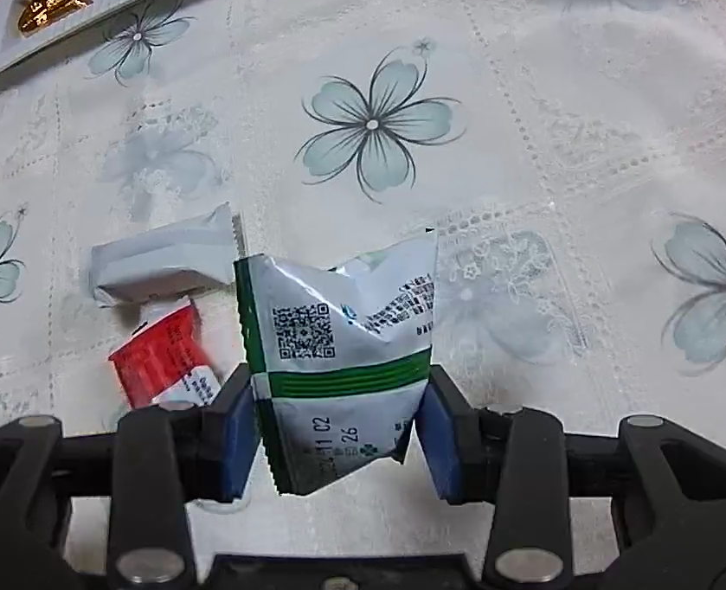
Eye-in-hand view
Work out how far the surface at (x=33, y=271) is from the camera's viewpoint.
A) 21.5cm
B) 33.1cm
B
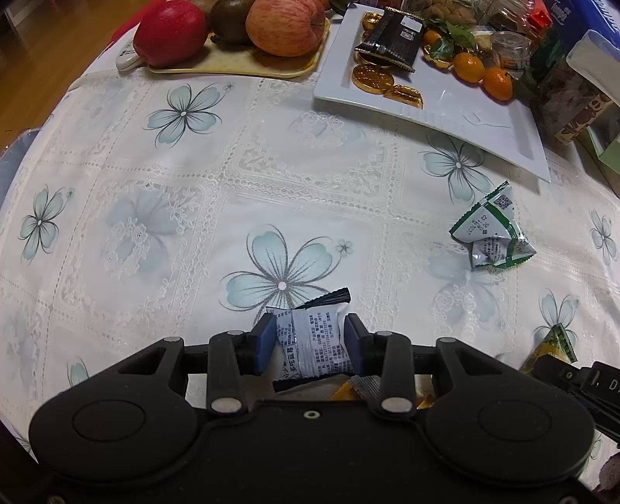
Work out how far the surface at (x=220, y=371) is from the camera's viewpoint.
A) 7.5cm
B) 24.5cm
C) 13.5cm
A
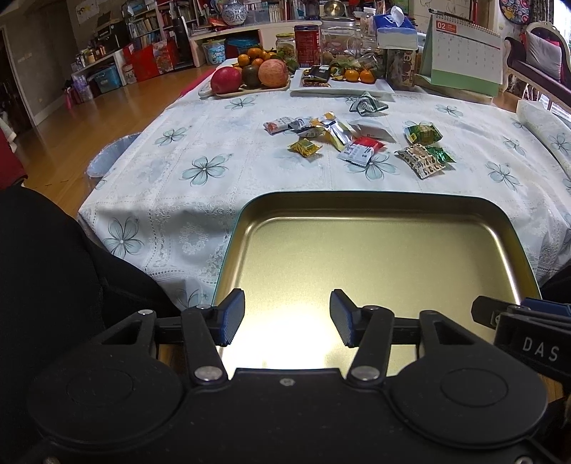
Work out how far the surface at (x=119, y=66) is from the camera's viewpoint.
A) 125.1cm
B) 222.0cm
B
